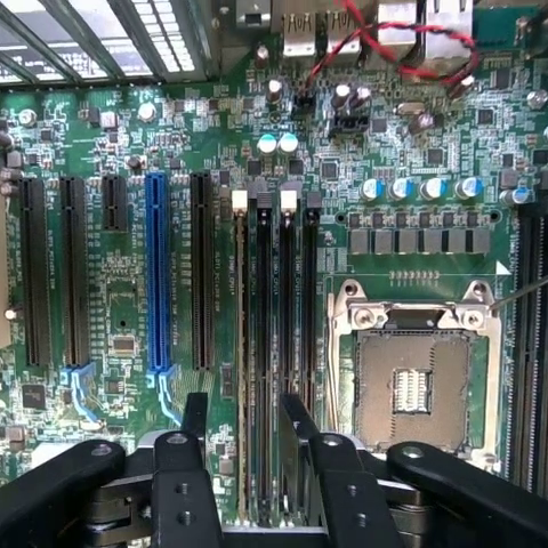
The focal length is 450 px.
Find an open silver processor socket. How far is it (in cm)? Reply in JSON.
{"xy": [412, 383], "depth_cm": 20.5}
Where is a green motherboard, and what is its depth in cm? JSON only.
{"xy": [120, 309], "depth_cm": 21.9}
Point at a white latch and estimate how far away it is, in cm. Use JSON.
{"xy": [241, 200], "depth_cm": 19.0}
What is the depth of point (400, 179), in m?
0.192
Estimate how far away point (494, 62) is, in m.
0.193
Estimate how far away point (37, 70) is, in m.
0.195
